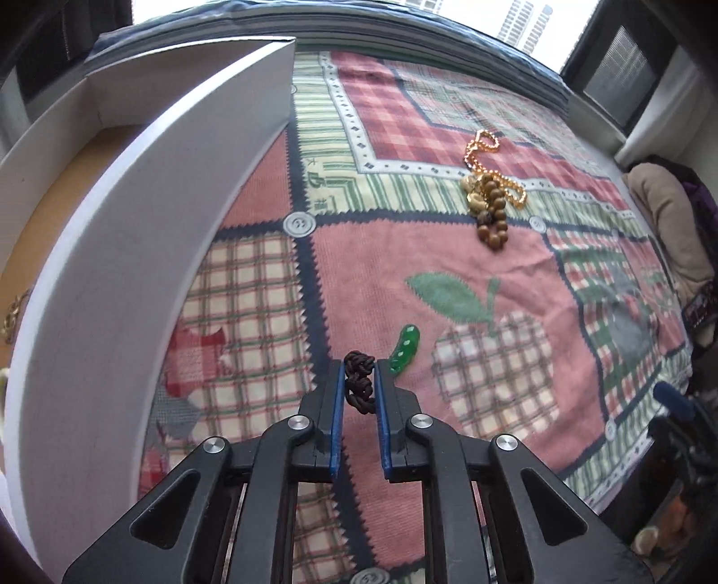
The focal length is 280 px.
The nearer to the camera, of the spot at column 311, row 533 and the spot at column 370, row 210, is the spot at column 311, row 533.
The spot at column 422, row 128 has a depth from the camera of 28.6 cm.
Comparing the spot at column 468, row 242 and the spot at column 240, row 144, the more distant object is the spot at column 468, row 242.
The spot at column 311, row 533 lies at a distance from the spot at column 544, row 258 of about 29.0 cm.
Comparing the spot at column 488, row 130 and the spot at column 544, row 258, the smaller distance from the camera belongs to the spot at column 544, row 258.
